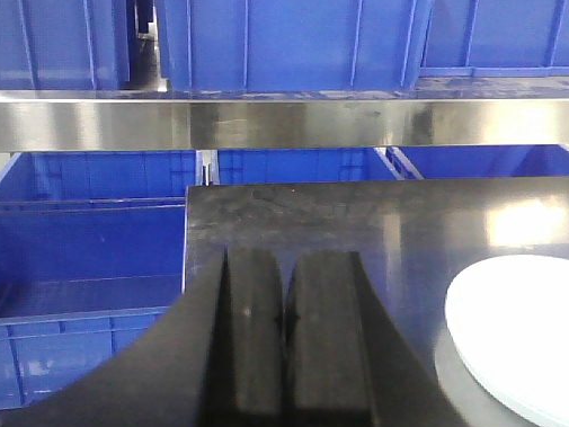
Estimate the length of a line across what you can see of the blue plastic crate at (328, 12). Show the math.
Physical size ~ 32.1 cm
Edges: (157, 10), (428, 14)
Apparent size = sqrt((428 - 157)**2 + (14 - 10)**2) = 271 px
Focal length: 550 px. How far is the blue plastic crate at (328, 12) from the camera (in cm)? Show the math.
Distance = focal length * physical size / apparent size = 550 * 32.1 / 271 = 65.1 cm
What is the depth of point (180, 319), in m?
0.087
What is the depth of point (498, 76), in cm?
79.7
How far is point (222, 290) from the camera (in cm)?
9.8
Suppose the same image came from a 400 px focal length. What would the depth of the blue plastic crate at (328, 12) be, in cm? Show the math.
Distance = focal length * physical size / apparent size = 400 * 32.1 / 271 = 47.4 cm
